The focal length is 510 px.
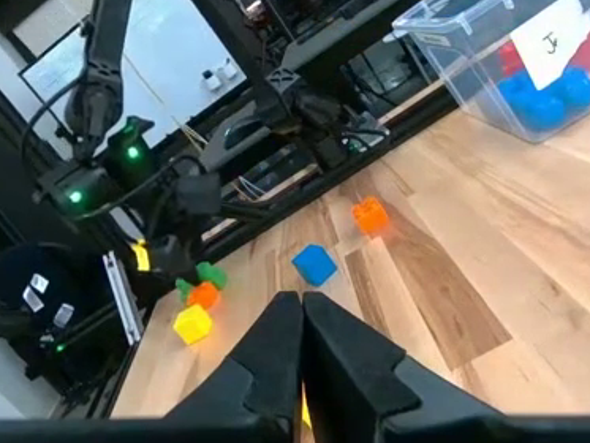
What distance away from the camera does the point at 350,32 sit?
1.043 m

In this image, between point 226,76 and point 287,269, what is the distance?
9.590 ft

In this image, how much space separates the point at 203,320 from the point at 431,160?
333 millimetres

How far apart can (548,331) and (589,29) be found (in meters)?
0.298

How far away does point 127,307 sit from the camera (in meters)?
0.737

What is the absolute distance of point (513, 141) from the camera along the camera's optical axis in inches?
21.58

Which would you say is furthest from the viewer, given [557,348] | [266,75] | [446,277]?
[266,75]

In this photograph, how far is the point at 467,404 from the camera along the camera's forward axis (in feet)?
0.207

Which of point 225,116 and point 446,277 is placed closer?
point 446,277

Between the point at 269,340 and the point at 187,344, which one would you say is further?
the point at 187,344

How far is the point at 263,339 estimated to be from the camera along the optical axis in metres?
0.080

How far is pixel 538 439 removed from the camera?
1.42 inches

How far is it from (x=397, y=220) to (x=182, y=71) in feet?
9.918

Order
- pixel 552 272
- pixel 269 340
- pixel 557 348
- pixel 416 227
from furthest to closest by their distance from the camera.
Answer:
pixel 416 227 > pixel 552 272 > pixel 557 348 > pixel 269 340

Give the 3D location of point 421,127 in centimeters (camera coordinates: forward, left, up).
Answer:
(74.8, -17.8, 13.4)

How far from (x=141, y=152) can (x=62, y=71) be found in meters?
3.190

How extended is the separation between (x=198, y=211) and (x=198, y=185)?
31 millimetres

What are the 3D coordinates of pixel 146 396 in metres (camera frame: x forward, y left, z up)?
(0.552, 0.164, -0.192)

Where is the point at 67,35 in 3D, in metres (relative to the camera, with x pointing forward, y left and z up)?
(3.276, 1.504, 1.227)

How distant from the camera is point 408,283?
44.1 cm

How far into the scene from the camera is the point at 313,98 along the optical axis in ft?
2.388

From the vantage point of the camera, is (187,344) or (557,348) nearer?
(557,348)

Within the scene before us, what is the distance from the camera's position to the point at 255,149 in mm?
1138
